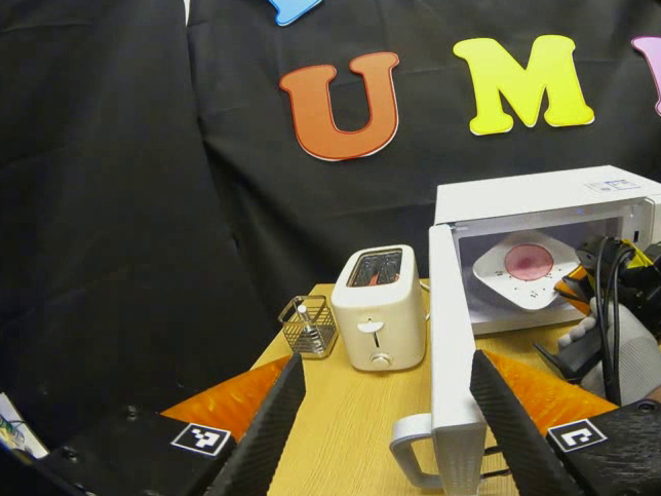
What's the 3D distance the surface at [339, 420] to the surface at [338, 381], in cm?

Roughly 9.2 centimetres.

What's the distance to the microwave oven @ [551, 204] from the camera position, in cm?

The camera is 37.4 centimetres from the microwave oven @ [551, 204].

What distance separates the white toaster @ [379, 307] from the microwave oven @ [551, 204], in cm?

Somewhere around 29.3 centimetres.

